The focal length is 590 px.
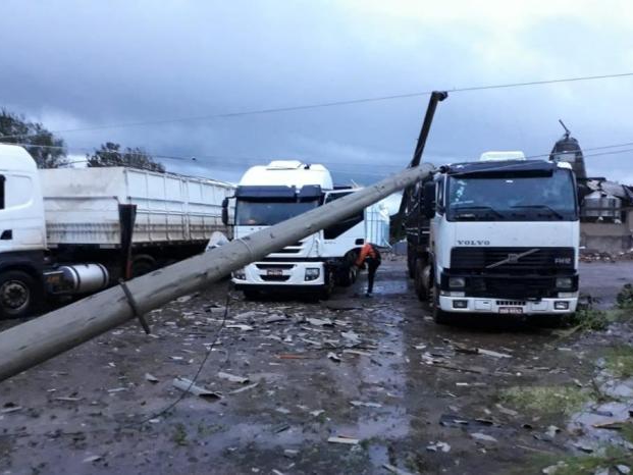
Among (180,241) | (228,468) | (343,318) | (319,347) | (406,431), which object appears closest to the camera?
(228,468)

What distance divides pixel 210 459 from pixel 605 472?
9.80 feet

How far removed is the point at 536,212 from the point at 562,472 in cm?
709

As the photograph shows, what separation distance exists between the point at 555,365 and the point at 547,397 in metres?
1.78

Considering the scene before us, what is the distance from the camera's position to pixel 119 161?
3089 centimetres

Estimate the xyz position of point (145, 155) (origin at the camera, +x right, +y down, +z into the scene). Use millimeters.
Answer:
(-8764, -4200, 30179)

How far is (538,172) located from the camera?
9.94m

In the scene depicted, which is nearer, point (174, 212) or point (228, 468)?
point (228, 468)

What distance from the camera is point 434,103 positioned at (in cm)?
1883

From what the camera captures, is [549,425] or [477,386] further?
[477,386]

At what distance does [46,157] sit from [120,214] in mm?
19159

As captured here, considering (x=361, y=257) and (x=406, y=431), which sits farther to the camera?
(x=361, y=257)

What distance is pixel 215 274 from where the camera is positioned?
370 centimetres

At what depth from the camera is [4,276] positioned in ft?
36.8

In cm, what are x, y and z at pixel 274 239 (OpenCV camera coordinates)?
(-30, 1, 420)

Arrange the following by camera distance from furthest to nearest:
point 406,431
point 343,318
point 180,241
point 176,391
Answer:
point 180,241 > point 343,318 > point 176,391 > point 406,431

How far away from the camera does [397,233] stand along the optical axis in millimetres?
28474

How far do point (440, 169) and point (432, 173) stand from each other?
0.78 ft

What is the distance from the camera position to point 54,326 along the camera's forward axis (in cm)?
293

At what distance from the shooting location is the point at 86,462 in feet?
15.5

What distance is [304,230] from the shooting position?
4.45 metres

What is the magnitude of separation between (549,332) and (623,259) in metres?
21.0

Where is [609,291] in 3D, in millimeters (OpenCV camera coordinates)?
(8132, 1487, 16354)
